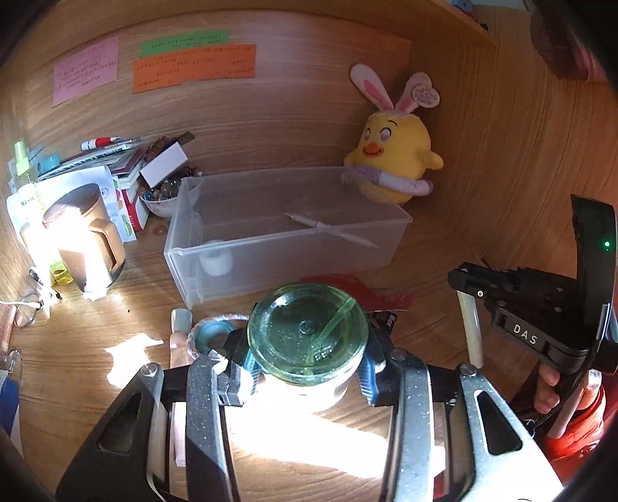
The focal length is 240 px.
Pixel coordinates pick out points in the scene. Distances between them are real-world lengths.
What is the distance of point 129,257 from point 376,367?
0.339m

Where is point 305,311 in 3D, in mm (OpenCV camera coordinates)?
(-1, 25, 94)

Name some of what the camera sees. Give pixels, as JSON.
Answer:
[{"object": "clear plastic bin", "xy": [285, 232]}, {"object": "round green glass jar", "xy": [307, 333]}]

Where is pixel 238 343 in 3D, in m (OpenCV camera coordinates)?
(-0.028, 0.037, 0.087)

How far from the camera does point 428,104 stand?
33.4 cm

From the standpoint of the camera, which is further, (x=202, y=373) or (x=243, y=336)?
(x=243, y=336)

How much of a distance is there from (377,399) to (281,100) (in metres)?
0.434

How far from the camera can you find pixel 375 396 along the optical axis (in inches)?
2.56

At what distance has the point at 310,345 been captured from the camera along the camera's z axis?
3.27 inches

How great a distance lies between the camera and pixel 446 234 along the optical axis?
0.377 meters

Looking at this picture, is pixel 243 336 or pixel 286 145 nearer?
pixel 243 336

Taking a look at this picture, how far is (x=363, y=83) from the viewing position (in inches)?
14.08

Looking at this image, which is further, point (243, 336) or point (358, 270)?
point (358, 270)

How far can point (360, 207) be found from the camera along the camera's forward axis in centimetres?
35.8

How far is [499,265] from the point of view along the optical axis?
0.301 meters

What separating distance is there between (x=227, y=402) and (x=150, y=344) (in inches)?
7.10

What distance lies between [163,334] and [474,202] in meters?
0.481

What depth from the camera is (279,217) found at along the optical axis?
361mm
